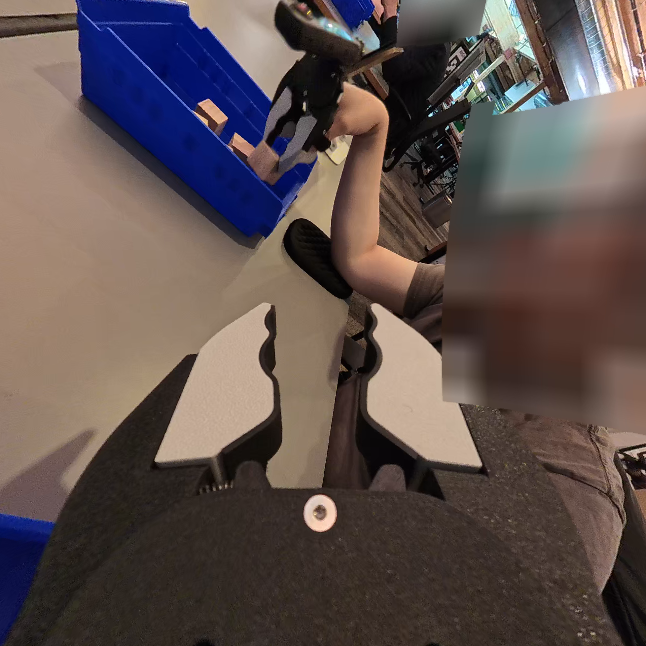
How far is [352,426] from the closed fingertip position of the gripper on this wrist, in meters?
0.379

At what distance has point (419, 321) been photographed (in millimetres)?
504

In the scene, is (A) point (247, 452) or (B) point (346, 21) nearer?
(A) point (247, 452)

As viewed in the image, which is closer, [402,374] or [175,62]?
[402,374]

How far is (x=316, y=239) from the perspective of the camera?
0.559 m

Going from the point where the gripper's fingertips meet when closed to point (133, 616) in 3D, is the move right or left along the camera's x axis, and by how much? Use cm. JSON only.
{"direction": "left", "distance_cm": 2.6}

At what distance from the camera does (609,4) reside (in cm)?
363.1

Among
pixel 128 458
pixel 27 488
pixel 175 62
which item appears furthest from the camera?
pixel 175 62

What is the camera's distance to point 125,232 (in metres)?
0.318

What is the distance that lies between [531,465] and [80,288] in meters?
0.358

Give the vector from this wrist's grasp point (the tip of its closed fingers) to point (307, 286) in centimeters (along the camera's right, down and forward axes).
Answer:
(-2.8, -6.0, 36.7)

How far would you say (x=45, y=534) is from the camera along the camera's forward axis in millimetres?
135

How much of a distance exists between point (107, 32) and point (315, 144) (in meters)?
0.252

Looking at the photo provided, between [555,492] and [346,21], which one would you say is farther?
[346,21]

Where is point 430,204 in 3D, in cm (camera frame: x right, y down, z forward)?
(163.5, -181.5, 413.6)

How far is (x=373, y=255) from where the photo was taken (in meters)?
0.536

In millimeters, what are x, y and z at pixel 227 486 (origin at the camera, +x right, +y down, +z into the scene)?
(-23, 40, 66)

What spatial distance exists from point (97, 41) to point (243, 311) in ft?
1.088

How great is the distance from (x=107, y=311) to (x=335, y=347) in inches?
13.26

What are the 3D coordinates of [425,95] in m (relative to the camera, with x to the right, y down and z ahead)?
(0.658, -1.461, 1.740)

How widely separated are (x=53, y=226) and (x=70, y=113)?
16.8cm

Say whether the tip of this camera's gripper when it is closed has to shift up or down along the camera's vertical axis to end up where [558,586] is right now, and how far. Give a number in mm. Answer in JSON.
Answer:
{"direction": "down", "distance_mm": 51}

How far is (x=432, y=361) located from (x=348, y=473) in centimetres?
38.8

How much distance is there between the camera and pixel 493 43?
4.614 m

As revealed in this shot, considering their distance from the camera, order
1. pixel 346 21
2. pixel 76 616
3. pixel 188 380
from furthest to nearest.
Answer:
pixel 346 21 → pixel 188 380 → pixel 76 616

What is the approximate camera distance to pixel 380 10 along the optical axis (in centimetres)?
198.7

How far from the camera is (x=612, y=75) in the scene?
406.2 centimetres
